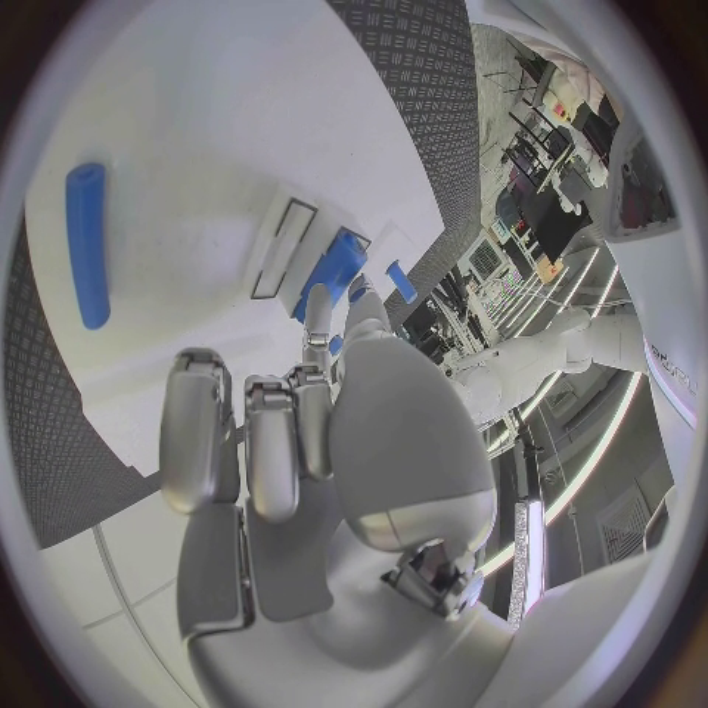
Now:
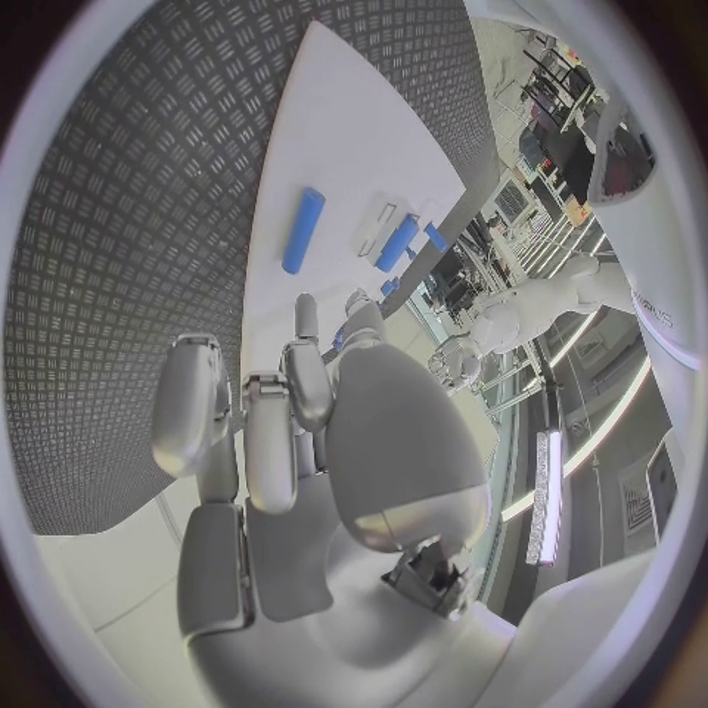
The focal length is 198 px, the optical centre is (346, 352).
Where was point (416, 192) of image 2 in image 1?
[372, 208]
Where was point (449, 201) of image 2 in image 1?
[424, 241]
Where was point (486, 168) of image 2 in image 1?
[469, 208]
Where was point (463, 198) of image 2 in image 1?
[441, 241]
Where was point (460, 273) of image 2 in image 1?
[433, 328]
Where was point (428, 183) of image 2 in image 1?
[392, 200]
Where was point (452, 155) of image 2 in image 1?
[429, 167]
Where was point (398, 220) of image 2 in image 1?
[333, 244]
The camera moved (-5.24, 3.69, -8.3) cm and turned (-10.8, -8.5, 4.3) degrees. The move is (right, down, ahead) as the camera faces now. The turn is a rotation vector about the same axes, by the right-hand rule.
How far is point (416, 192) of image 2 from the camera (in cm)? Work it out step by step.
Same point in image 1: (372, 208)
Lens distortion: too large to triangulate
Depth by eye ≈ 19.9 cm
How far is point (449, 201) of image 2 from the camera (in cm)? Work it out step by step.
Same point in image 1: (424, 241)
Lens distortion: too large to triangulate
Depth by eye ≈ 29.0 cm
